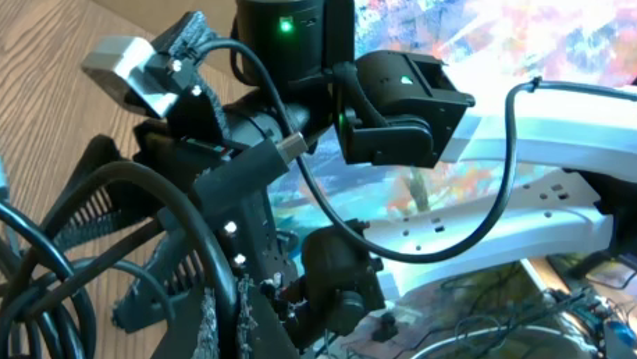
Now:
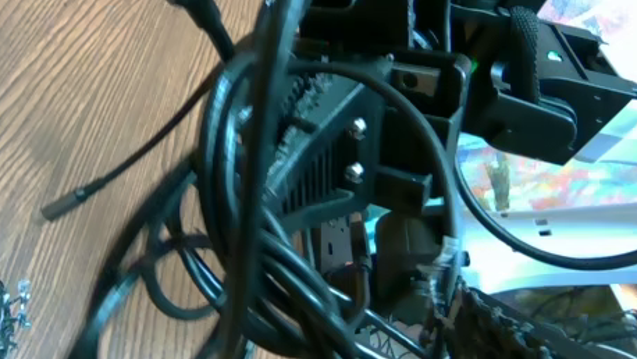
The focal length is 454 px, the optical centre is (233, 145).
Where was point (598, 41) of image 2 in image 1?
[440, 63]
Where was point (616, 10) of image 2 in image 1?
[479, 29]
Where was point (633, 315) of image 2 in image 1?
[549, 293]
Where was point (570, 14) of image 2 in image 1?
[445, 37]
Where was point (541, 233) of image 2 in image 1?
[436, 229]
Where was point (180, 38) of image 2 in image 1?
[98, 98]
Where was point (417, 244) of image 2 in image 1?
[338, 259]
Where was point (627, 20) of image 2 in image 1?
[489, 36]
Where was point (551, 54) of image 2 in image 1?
[404, 79]
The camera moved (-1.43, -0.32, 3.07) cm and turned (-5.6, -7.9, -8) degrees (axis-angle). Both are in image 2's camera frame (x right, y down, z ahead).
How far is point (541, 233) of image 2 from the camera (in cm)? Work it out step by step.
In image 1: (436, 229)
Lens distortion: small
Corrected for the turn = (436, 229) rotated by (5.6, 7.9, 8) degrees = (500, 222)
Disparity in x = 500 − 541 = -41 px
Pixels from centre = 500 − 233 = 267 px
Depth = (focal length × move right − pixels from centre × move ahead) / disparity = (454 × (-1.43) − 267 × 3.07) / (-41) = (-649.22 − 819.69) / (-41) = -1468.91 / (-41) = 35.8 cm
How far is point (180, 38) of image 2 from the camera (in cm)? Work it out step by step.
In image 1: (98, 98)
Lens distortion: small
Corrected for the turn = (98, 98) rotated by (5.6, 7.9, 8) degrees = (173, 41)
Disparity in x = 173 − 180 = -7 px, too small to triangulate
Depth ≈ 60.5 cm
